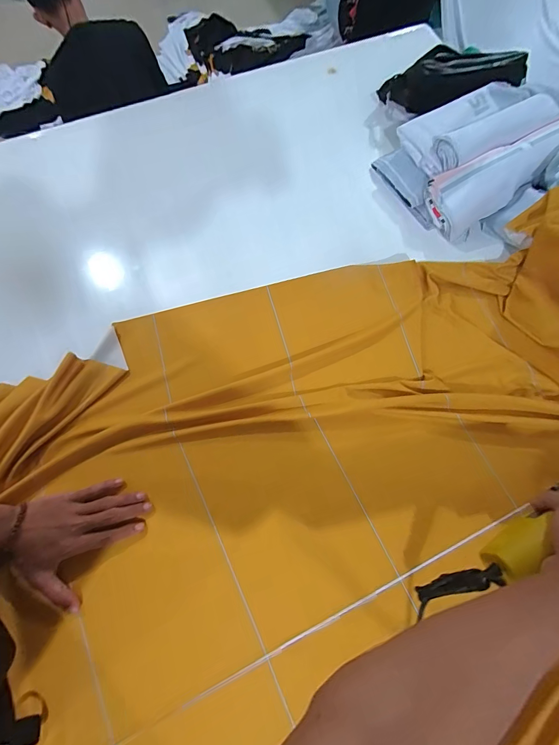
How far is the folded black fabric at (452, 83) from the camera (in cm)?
64.9
